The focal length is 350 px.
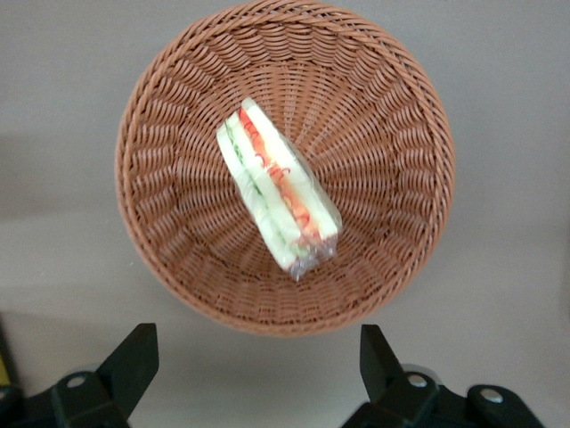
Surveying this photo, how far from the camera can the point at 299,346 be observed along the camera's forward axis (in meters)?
0.410

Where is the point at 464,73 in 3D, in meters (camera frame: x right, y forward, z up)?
(0.166, 0.322, 0.136)

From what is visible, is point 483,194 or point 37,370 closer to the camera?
point 483,194

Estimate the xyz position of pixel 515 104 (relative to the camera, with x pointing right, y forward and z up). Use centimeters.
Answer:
(21.9, 33.0, 10.9)

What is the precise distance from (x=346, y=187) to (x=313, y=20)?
14.8cm

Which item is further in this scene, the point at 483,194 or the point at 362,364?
the point at 483,194

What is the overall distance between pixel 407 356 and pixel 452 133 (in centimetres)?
26.0

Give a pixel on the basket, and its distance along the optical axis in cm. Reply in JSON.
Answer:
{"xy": [160, 259], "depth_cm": 32.3}

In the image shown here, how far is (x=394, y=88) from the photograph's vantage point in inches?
11.36

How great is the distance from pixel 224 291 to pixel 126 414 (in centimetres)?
23.4

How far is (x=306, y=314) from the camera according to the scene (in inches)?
13.59

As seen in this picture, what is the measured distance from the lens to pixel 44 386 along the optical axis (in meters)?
0.431

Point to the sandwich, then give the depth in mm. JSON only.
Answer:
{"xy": [275, 201], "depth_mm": 249}

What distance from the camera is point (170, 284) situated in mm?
331

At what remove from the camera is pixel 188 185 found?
1.124ft

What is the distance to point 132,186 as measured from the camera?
30.6cm

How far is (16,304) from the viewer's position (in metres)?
0.398

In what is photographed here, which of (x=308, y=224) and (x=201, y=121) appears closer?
(x=308, y=224)

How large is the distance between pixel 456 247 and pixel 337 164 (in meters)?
0.162
